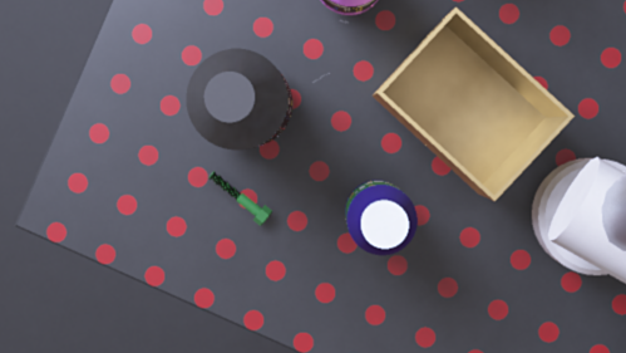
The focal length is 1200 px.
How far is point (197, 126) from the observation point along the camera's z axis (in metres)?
0.760

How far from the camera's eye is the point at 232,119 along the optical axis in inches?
27.82

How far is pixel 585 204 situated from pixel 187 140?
0.979ft

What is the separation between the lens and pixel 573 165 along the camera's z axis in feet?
2.831

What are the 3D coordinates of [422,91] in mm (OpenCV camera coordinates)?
(81, -63, 891)

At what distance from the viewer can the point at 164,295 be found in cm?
157.2

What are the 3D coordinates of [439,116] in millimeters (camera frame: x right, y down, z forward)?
(93, -45, 891)

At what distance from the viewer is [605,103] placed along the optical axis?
0.893 metres

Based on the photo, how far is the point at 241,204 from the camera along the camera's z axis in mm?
890

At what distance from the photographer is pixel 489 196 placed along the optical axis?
810 millimetres

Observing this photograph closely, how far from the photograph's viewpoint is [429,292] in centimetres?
89.9
